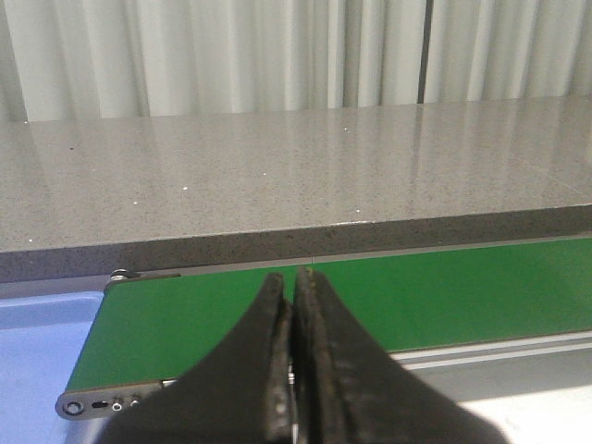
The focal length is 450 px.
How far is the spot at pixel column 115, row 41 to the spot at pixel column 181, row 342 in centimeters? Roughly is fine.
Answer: About 83 cm apart.
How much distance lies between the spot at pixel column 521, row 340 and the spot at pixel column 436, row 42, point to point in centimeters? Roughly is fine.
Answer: They're about 89 cm apart.
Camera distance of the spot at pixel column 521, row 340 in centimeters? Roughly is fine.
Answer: About 40 cm.
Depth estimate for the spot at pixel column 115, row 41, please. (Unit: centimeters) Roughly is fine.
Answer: Roughly 102 cm.
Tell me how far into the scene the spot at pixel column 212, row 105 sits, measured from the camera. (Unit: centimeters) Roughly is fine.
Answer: 111 cm.
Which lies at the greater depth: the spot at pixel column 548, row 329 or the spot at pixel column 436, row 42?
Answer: Looks like the spot at pixel column 436, row 42.
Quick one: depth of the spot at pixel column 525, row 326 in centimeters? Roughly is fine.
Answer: About 41 cm.
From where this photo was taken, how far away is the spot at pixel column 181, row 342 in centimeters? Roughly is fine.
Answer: 41 cm, roughly.
